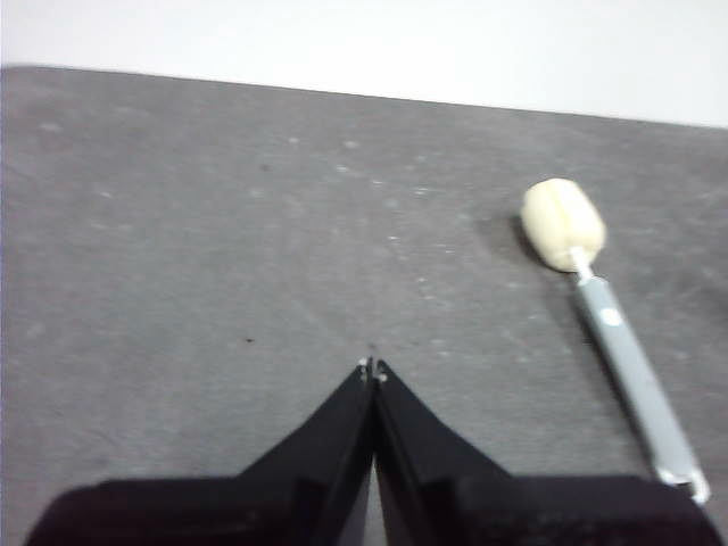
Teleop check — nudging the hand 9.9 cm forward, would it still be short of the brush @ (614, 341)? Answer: Yes.
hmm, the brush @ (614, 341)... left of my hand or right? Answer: Right.
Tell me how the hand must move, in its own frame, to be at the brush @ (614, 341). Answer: Right: 15.1 cm, then down: 8.1 cm, then forward: 17.4 cm.
